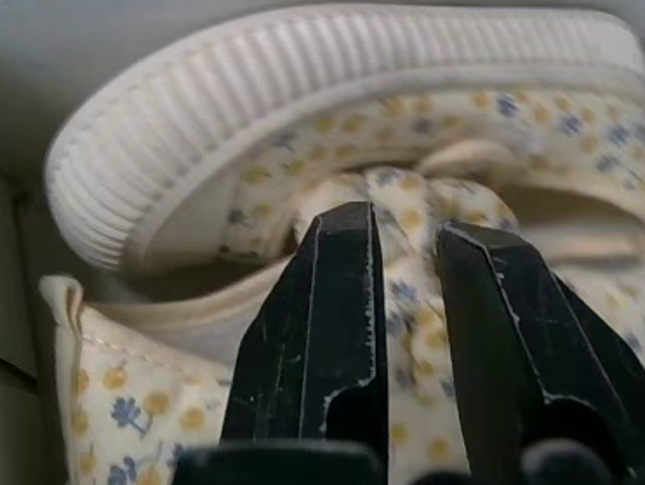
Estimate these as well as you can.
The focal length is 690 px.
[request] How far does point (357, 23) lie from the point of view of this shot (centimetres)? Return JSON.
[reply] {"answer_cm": 15.0}
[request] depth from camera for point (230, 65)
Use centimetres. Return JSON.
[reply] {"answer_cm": 14.0}
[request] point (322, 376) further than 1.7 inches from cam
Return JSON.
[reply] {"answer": true}
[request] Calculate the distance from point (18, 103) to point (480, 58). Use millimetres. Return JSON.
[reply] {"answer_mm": 107}
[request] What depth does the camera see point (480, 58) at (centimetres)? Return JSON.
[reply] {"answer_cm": 16.1}
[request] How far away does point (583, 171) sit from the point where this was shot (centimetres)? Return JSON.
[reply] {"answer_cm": 17.8}
